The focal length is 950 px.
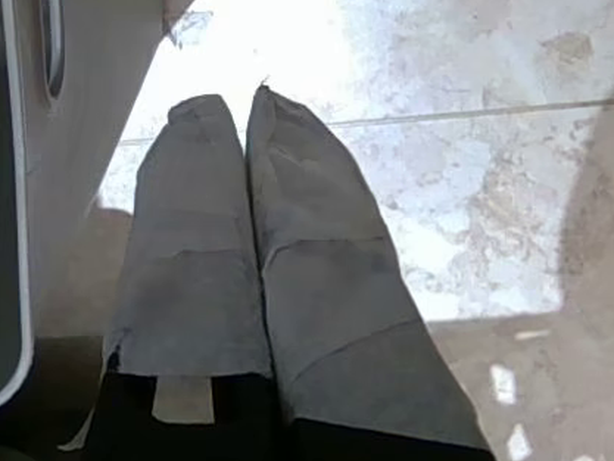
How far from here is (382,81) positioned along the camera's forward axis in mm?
535

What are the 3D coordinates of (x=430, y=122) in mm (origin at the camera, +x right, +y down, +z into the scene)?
(68, -61, 546)

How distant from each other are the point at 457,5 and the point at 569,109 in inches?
3.39

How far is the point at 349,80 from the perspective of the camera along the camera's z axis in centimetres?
53.6

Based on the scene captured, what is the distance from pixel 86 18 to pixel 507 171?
338 millimetres

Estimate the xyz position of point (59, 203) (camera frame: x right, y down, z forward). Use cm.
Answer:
(-6.7, -0.7, 25.0)

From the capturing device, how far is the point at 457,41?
20.64 inches

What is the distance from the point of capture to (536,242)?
58.0 cm

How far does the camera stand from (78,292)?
1.983 ft

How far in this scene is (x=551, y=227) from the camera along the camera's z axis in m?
0.575

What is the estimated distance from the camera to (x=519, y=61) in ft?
1.733

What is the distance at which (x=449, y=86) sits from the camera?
1.760 ft

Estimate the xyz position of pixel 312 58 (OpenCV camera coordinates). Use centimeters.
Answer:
(0.3, -9.6, 53.0)

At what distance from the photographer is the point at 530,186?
22.17 inches
